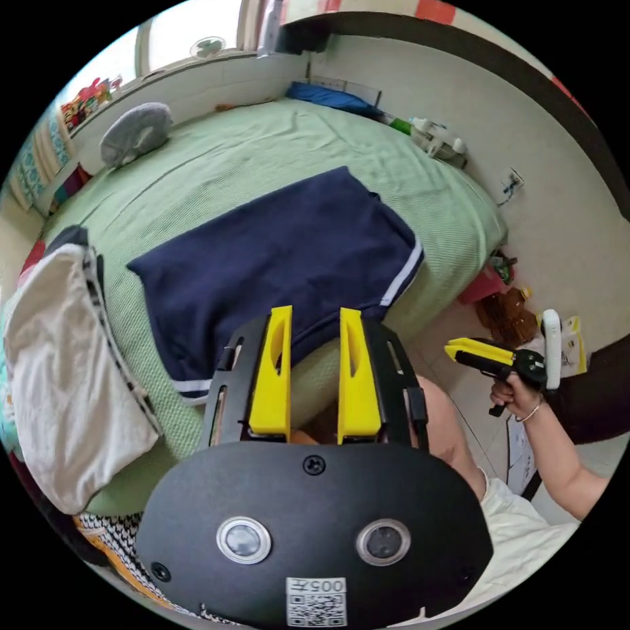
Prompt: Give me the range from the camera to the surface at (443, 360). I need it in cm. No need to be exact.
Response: 95 centimetres

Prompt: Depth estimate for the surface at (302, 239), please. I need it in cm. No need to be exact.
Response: 37 centimetres

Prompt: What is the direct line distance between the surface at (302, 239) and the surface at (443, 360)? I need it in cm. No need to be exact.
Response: 106 centimetres

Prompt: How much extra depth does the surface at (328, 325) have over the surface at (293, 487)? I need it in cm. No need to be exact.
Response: 27 centimetres

